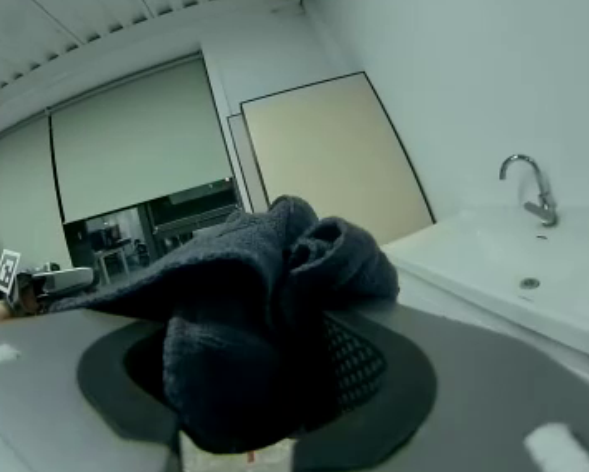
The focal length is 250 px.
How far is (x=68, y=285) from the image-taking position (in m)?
0.271

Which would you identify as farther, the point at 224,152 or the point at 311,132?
the point at 224,152

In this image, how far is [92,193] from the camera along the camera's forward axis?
76.96 inches

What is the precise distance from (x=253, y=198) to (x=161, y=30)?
1736 mm

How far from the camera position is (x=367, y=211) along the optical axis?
1482mm

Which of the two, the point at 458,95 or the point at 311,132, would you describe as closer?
the point at 458,95

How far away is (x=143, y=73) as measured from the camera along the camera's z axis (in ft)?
5.936

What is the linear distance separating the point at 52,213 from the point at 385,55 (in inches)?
128.48

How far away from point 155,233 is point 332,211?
1.684 meters

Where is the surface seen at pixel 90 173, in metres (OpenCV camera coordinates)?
(-1.958, -0.484, 1.919)

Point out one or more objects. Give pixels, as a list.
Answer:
- bunched cloth [261, 313]
- faucet [543, 213]

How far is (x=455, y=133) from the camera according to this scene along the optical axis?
105.4cm

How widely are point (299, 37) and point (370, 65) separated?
82.5cm

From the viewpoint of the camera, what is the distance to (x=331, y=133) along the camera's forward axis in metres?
1.471

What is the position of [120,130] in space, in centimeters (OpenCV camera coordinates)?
(-165.0, -91.0, 188.5)

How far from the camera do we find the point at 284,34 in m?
1.722

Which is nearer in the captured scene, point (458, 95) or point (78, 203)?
point (458, 95)

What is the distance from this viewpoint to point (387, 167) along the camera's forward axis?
58.56 inches
